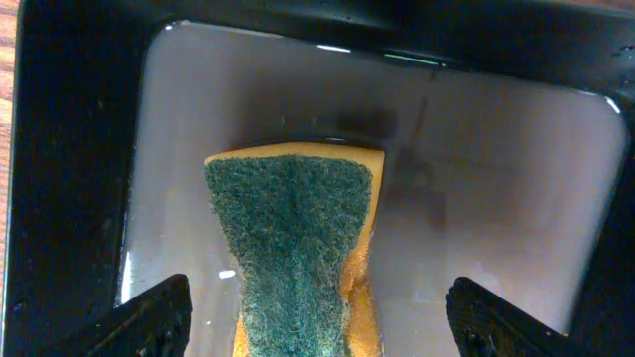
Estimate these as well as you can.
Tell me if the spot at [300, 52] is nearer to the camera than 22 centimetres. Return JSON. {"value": true}
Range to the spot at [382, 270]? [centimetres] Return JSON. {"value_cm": 12.2}
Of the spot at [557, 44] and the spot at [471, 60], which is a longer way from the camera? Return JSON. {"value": "spot at [471, 60]"}
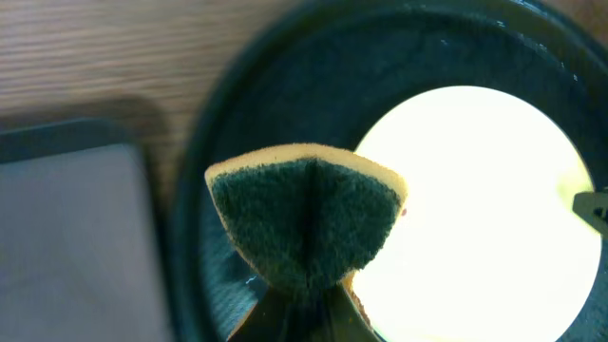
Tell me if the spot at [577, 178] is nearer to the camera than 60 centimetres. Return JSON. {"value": true}
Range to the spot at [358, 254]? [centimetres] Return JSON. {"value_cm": 7.9}
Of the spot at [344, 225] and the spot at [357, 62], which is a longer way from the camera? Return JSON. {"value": "spot at [357, 62]"}
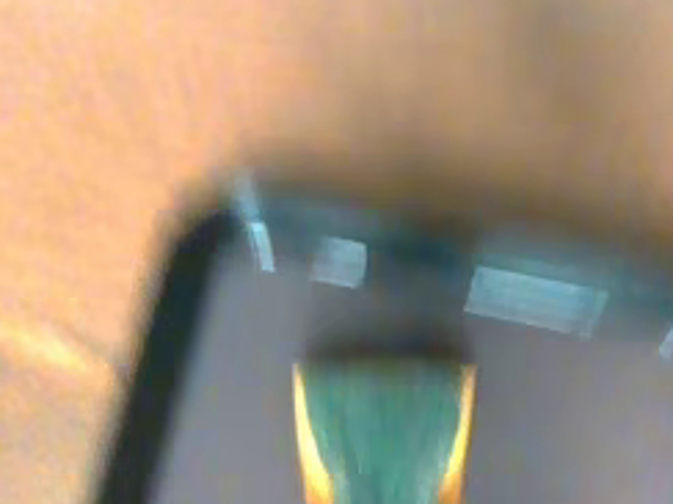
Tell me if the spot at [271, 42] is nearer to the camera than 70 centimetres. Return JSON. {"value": true}
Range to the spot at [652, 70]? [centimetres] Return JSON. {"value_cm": 32.6}
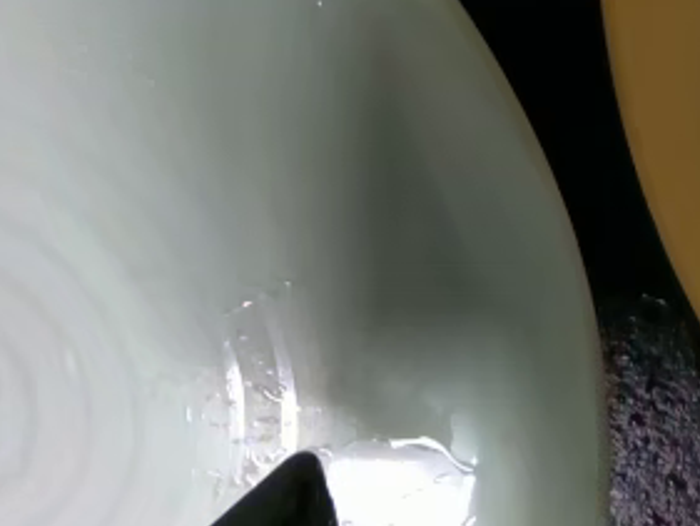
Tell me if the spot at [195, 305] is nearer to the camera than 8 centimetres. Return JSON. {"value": false}
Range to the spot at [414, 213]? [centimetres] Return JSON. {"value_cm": 9.9}
